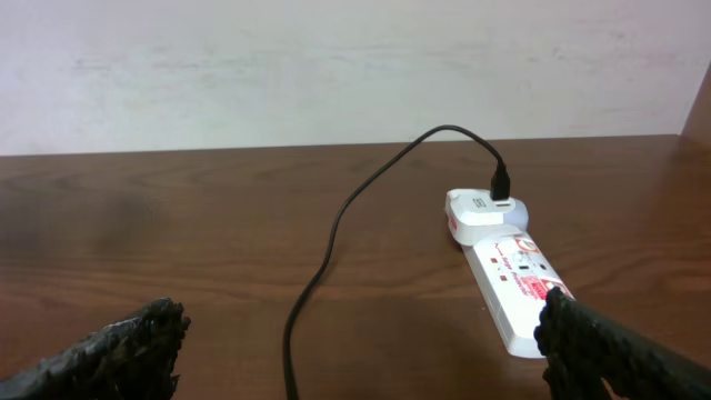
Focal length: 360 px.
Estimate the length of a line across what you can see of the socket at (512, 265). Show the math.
Real size ≈ 6.8 cm
Edge pixels: (477, 283), (542, 252)
Size in pixels = √((542 - 477)² + (283 - 252)²) = 72 px
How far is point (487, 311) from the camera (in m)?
0.30
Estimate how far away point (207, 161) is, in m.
0.58
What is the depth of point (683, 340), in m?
0.27
